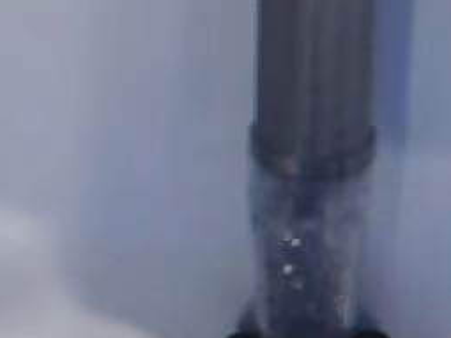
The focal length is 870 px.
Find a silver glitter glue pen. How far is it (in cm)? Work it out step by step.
Location: (312, 135)
Endpoints: (256, 234), (362, 237)
Apparent size = √((362 − 256)² + (237 − 234)²) = 106 px
Actual size ≈ 1.3 cm
Distance from the camera = focal length × actual size / apparent size = 870 × 1.3 / 106 = 10.7 cm
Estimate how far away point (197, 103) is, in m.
0.101
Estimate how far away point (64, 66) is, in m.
0.099
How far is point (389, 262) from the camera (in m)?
0.111
